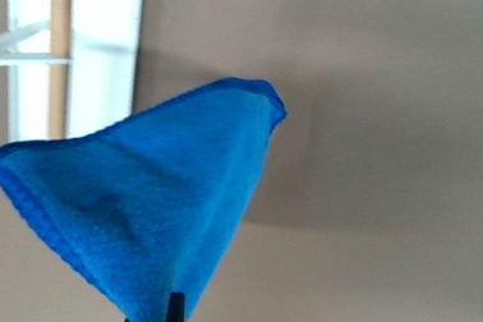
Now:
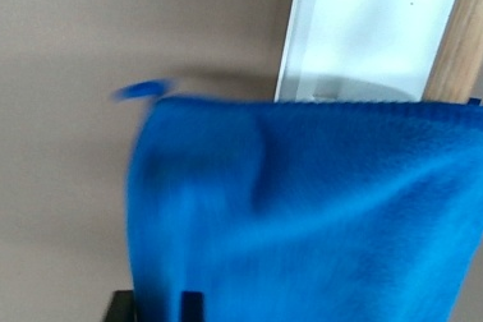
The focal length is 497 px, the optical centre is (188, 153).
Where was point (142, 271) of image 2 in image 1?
moved
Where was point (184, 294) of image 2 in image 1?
on the gripper
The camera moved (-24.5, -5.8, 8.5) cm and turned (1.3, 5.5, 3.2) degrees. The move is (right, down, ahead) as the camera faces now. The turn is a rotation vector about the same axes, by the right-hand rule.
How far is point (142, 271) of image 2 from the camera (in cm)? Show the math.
Same point in image 1: it moved, so can't triangulate
Depth ~ 15.1 cm
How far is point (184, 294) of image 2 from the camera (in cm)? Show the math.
Same point in image 1: it moves with the camera, so can't triangulate
Depth ~ 15.7 cm
